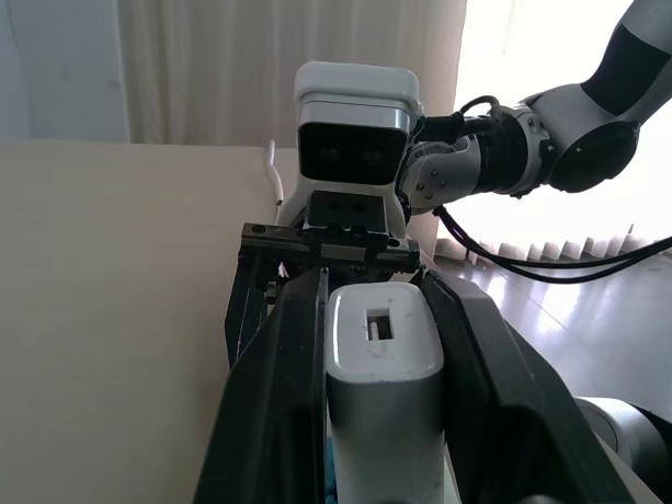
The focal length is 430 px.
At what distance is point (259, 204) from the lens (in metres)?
0.42

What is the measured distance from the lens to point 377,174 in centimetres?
18.3

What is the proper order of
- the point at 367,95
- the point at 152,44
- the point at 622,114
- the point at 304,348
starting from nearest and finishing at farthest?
the point at 304,348
the point at 367,95
the point at 622,114
the point at 152,44

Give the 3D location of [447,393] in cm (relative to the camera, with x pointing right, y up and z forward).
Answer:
(1.9, -2.5, 7.5)

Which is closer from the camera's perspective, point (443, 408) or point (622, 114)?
point (443, 408)

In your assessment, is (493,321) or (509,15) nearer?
(493,321)

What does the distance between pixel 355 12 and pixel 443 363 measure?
136.8 centimetres

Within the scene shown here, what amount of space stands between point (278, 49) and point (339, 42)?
180 millimetres

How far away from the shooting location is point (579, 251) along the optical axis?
1865 mm

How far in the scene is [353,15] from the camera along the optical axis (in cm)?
124.2

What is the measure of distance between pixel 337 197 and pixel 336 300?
110 millimetres

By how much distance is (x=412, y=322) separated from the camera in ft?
0.28

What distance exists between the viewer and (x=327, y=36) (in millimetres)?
1258

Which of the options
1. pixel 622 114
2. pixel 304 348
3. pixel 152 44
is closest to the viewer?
pixel 304 348

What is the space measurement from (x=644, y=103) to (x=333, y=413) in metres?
0.29

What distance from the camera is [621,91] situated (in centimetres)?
26.3

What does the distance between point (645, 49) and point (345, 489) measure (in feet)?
0.96

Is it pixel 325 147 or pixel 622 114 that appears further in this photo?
pixel 622 114

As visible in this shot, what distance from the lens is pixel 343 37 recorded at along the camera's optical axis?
1267 mm

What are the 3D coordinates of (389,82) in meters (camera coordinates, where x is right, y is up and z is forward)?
(0.019, 0.061, 0.156)

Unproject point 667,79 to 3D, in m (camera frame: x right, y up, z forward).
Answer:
(0.194, 0.101, 0.250)

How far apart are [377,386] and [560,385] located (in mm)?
28

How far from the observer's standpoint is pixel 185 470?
0.15m
